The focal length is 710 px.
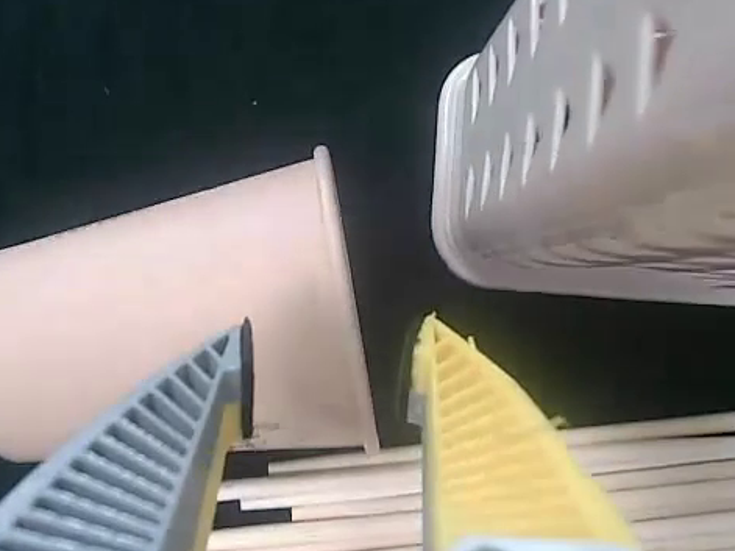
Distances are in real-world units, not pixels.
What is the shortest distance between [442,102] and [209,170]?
0.076m

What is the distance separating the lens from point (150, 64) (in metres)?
0.219

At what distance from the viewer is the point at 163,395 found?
0.352 feet

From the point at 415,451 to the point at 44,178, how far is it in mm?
140

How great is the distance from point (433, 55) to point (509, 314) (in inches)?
3.36

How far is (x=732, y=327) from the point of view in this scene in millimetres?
226

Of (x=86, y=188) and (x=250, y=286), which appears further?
(x=86, y=188)

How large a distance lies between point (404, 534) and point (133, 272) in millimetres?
111

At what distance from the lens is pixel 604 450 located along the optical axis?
0.219 m

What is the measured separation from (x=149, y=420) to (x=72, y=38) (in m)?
0.162

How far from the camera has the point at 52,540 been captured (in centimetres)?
8.1

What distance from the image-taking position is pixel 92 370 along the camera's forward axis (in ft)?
0.526

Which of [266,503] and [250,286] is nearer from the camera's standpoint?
[250,286]

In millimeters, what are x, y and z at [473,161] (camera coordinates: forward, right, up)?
(193, 29, 31)

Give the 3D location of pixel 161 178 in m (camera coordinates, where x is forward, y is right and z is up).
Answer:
(0.216, -0.064, 0.030)

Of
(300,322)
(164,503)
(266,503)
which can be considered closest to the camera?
(164,503)

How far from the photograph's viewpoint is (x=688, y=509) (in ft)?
0.718

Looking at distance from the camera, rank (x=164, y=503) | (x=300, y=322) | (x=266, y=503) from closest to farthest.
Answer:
(x=164, y=503), (x=300, y=322), (x=266, y=503)

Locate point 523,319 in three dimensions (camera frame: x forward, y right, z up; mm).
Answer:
(222, 48, -13)

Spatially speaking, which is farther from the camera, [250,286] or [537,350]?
[537,350]

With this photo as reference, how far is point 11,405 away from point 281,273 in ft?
0.232

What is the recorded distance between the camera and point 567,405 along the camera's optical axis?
221 mm

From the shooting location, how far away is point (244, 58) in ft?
0.725
